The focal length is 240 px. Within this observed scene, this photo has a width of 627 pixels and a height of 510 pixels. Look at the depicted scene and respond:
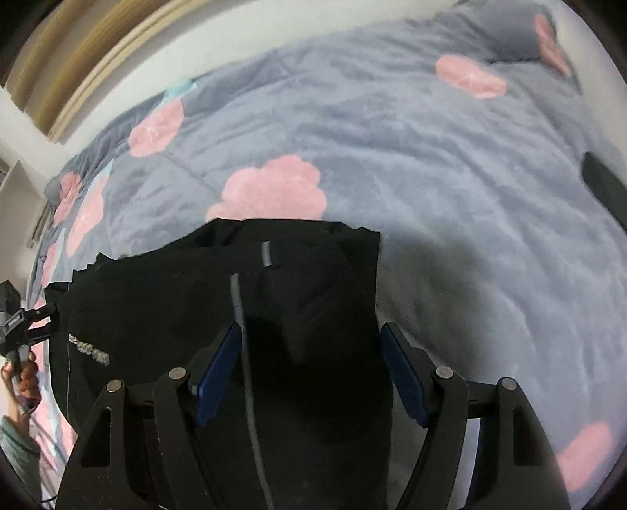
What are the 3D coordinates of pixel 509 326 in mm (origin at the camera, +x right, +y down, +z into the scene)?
(170, 55, 154)

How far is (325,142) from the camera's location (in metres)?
0.279

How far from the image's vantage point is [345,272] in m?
0.155

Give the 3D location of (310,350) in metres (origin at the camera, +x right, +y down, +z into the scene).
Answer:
(-0.001, 0.051, 0.136)

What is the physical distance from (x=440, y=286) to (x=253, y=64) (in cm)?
54.1

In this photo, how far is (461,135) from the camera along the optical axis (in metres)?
0.232

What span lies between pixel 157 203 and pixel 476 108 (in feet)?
1.716

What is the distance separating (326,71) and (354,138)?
0.676 feet

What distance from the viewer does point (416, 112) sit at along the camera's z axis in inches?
10.27

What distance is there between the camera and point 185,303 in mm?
150

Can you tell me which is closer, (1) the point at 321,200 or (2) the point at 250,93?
(1) the point at 321,200

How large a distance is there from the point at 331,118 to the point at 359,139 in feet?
0.206

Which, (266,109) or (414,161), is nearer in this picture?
(414,161)

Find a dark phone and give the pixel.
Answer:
[604,188]

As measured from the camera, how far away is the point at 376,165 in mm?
246

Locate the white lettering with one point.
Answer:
[88,351]

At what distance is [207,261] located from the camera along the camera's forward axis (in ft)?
0.552

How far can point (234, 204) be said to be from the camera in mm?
282
